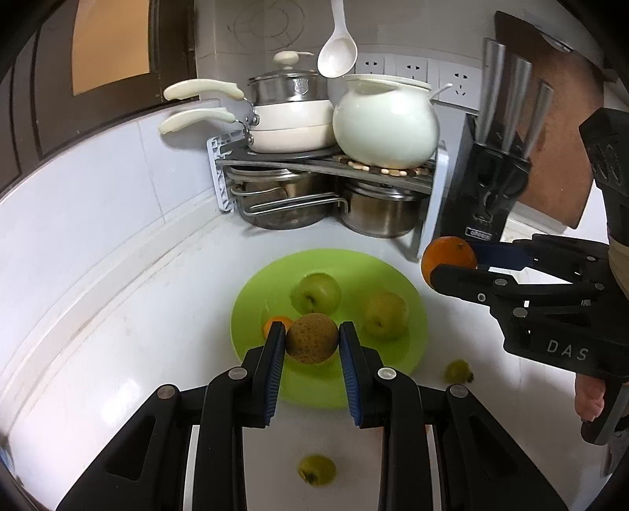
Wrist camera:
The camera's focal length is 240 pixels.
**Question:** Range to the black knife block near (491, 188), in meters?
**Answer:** about 0.235 m

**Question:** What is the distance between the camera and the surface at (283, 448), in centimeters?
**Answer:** about 16.7 cm

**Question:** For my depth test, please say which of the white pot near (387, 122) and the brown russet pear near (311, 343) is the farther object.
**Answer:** the white pot

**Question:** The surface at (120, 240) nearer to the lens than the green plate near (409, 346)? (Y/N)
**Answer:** N

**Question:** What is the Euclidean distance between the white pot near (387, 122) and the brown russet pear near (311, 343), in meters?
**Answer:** about 0.266 m

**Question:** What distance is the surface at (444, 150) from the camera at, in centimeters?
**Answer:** about 26.3 cm

